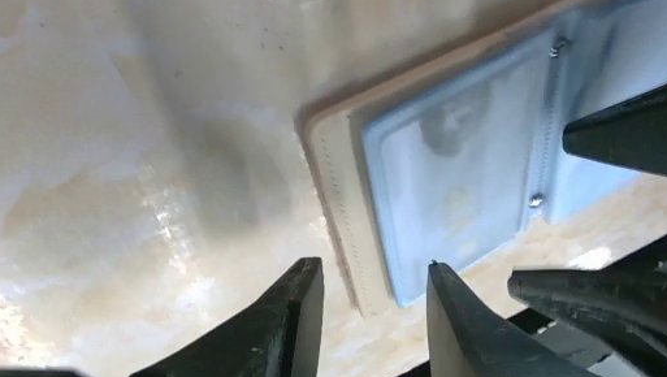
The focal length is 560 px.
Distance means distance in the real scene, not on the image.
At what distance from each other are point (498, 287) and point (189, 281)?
160 millimetres

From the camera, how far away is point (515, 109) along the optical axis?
16.8cm

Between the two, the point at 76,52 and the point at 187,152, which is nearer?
the point at 76,52

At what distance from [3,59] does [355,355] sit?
18.1 cm

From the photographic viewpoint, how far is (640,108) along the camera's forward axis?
0.150m

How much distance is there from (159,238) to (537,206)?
0.142 metres

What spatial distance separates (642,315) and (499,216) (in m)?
0.083

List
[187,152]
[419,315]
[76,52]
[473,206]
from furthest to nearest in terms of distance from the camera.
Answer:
[419,315]
[473,206]
[187,152]
[76,52]

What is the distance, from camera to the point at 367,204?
6.69 inches

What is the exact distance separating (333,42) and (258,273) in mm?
78

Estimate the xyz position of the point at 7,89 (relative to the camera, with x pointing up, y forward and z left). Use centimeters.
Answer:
(1.8, 10.6, 5.9)

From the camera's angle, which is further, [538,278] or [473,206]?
[473,206]

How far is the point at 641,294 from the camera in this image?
0.402 ft

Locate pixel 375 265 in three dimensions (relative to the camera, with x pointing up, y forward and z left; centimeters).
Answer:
(-2.7, 19.5, -1.5)

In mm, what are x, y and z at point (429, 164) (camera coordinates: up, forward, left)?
(7, 166, -29)

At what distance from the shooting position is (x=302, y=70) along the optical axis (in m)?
0.132

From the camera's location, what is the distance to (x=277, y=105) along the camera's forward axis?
13.5 centimetres

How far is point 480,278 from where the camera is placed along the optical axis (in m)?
0.248

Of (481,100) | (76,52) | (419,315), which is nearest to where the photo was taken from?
(76,52)

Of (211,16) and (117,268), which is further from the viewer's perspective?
(117,268)

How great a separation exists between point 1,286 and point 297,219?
0.244ft

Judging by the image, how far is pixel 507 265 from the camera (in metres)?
0.252

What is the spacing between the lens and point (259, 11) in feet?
0.385
